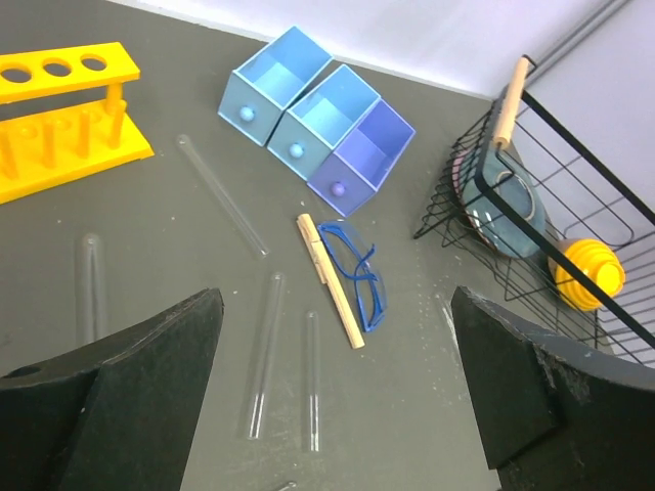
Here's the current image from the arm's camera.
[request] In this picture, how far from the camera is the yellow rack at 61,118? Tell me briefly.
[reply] Roughly 38.4 cm.
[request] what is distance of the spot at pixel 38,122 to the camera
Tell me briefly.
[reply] 38.2 cm or so.
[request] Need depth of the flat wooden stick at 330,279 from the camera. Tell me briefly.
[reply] Around 48.7 cm.
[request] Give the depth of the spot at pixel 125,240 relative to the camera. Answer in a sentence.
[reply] I'd estimate 40.3 cm.
